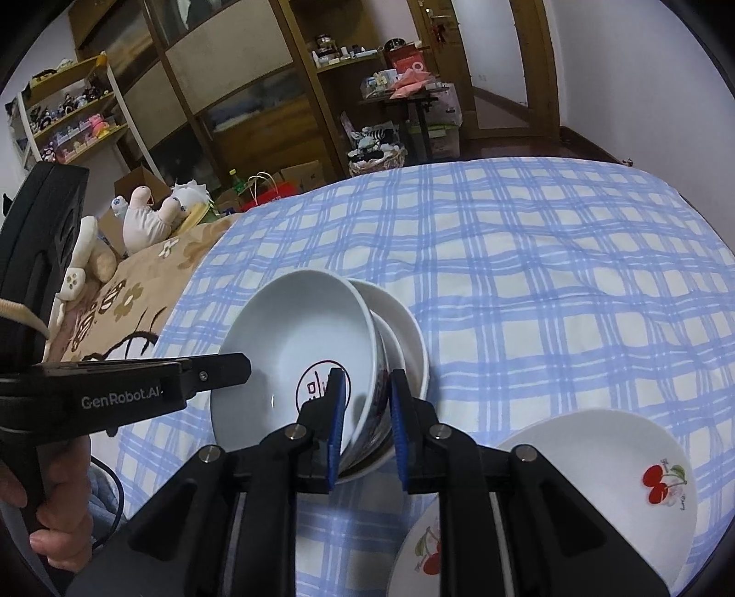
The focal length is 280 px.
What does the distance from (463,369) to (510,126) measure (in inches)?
83.31

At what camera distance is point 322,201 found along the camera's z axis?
0.42m

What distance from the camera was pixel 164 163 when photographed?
1.32 metres

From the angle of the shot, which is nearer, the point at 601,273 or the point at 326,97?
the point at 601,273

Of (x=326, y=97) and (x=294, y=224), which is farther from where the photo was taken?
(x=326, y=97)

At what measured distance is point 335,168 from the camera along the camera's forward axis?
1338 millimetres

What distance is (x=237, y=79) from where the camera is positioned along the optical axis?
941 millimetres

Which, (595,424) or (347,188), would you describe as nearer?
(595,424)

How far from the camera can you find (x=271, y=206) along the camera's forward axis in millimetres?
501

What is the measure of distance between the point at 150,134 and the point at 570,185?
198.7 cm

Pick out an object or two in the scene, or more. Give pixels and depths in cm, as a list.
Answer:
- white bowl (414, 340): 15.3 cm
- red-stamped bowl (303, 349): 16.1 cm

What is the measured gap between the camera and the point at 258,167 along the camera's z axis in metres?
1.38

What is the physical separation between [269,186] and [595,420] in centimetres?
117.5

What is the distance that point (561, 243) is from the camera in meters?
0.23

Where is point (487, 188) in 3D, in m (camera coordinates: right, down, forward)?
(0.160, -0.155, 0.330)

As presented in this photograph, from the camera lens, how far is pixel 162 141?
3.821ft

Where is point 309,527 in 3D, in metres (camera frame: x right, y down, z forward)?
(-0.038, 0.149, 0.143)

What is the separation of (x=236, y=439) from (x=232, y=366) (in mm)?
42
